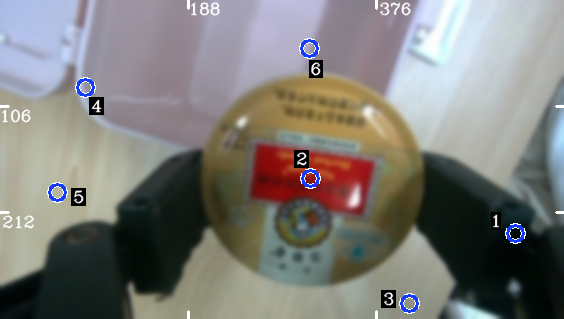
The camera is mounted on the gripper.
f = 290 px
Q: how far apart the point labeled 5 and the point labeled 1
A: 37.8 cm.
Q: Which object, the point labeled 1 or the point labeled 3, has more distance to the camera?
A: The point labeled 3.
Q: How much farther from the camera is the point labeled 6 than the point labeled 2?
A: 16.9 cm.
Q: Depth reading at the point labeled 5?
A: 30.5 cm.
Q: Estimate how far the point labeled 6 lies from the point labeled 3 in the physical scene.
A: 26.9 cm.
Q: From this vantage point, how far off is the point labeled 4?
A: 14.5 cm.
